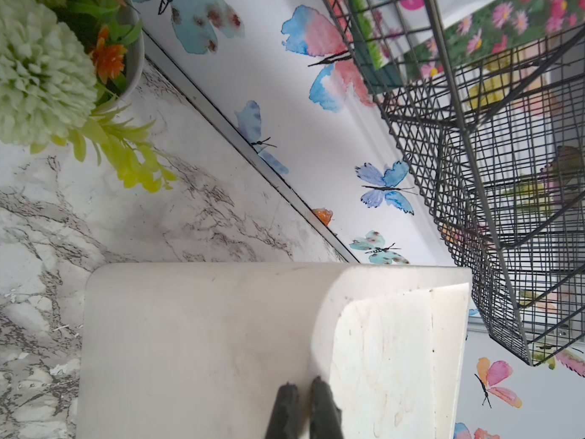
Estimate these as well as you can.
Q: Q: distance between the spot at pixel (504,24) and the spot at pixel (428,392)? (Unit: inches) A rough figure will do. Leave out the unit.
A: 12
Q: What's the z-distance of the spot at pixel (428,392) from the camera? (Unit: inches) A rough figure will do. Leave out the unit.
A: 11
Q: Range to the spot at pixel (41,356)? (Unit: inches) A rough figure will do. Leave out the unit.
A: 10
